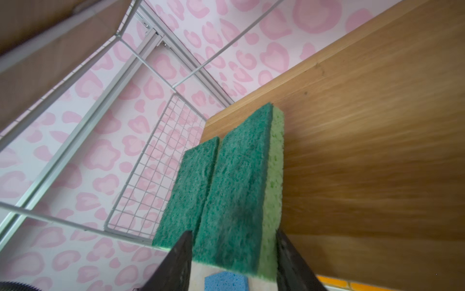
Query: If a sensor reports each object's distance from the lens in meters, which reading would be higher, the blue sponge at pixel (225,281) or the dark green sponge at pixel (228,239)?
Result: the blue sponge
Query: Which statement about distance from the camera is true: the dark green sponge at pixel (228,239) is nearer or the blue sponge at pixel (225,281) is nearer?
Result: the dark green sponge is nearer
